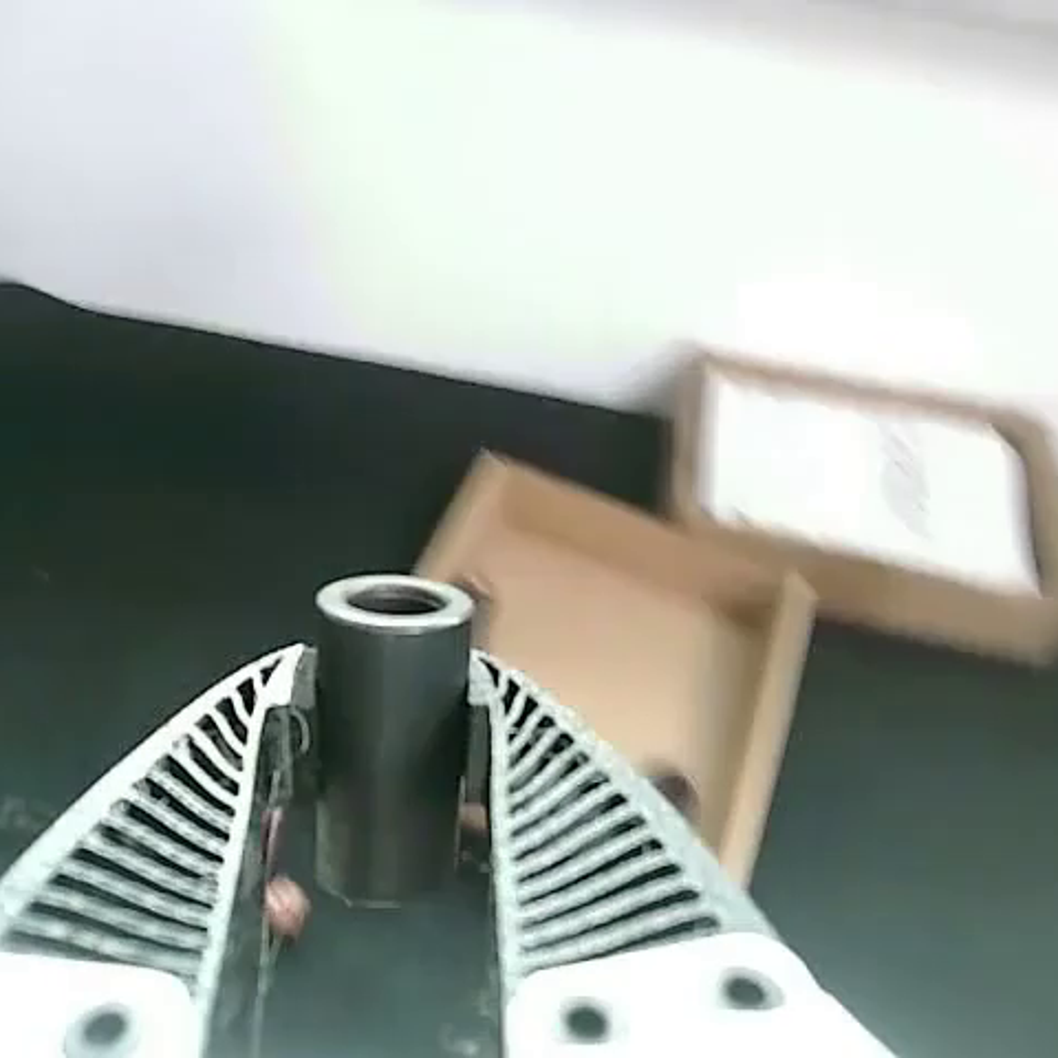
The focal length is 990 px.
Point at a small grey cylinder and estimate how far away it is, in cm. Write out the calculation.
Position in the image: (397, 633)
Edges: (385, 903), (396, 577)
Size in pixels = sqrt((396 - 385)^2 + (903 - 577)^2) = 326 px
Physical size ≈ 4.3 cm
Distance from the camera = focal length * physical size / size in pixels = 990 * 4.3 / 326 = 13.1 cm
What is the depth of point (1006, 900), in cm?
40.3
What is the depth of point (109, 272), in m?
0.573
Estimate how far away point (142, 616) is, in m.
0.460
